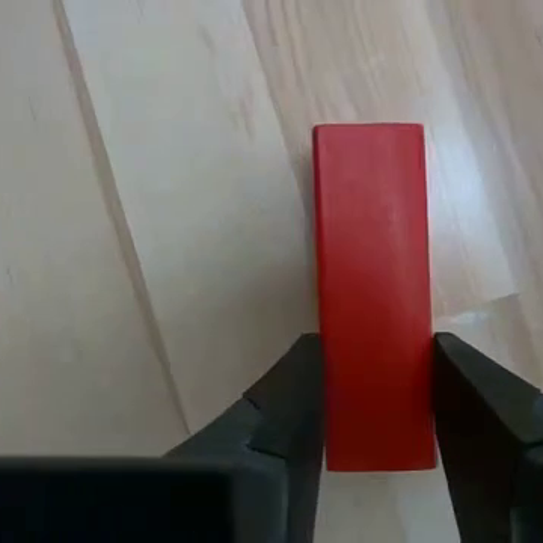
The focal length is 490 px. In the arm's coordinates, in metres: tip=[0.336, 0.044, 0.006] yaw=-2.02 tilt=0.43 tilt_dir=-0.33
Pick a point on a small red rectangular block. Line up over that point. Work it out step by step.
Small red rectangular block: pixel (370, 287)
Where the gripper would land: (367, 357)
Error right in the image ~ 0.001 m
Error up in the image ~ 0.015 m
Image right, in the arm's axes = (cos(yaw), sin(yaw)) = (cos(-2.02), sin(-2.02)) = (-0.434, -0.901)
Image up, in the arm's axes = (-sin(yaw), cos(yaw)) = (0.901, -0.434)
Move = error right * image right + error up * image up = 0.001 * (-0.434, -0.901) + 0.015 * (0.901, -0.434) = (0.013, -0.007) m
Goal = tip + move = (0.336, 0.044) + (0.013, -0.007) = (0.349, 0.037) m
Distance to move = sqrt(0.013**2 + (-0.007)**2) = 0.015 m
Lined up already (within 0.02 m)? 0.015 < 0.02, so yes
